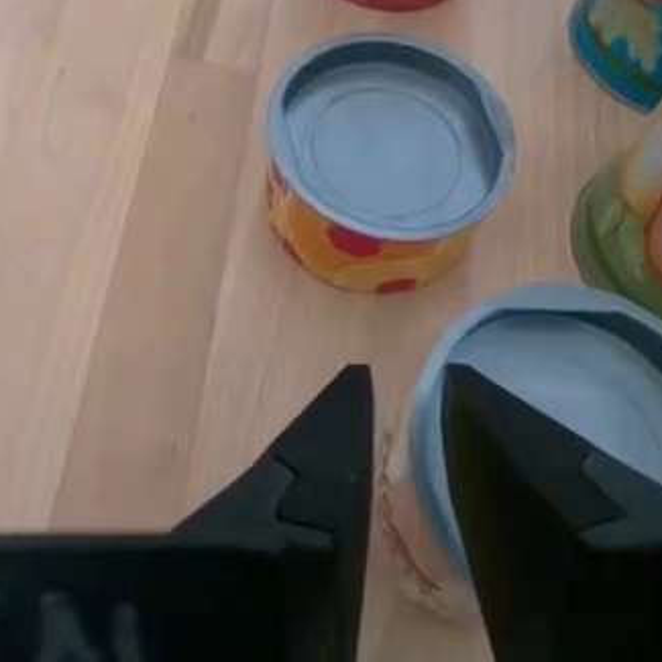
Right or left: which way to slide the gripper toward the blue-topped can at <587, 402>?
Right
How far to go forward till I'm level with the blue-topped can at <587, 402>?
1.7 centimeters
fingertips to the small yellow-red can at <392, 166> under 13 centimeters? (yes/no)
Yes
